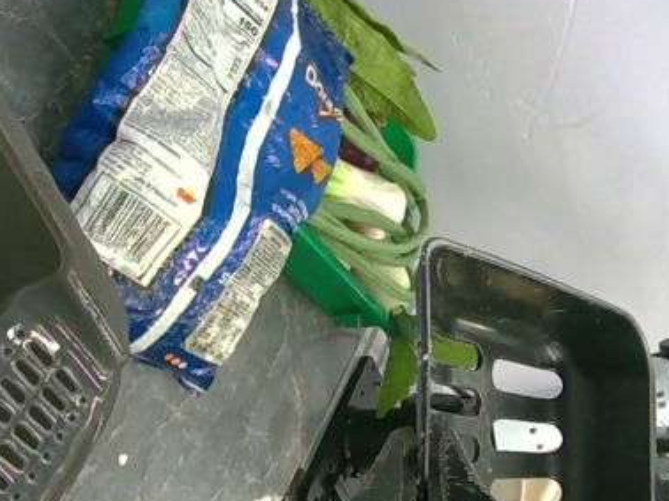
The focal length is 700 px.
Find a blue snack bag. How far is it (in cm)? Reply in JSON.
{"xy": [199, 149], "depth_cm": 39.8}
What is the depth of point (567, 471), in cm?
20.0
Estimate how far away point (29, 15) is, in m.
0.39
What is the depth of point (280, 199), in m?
0.46
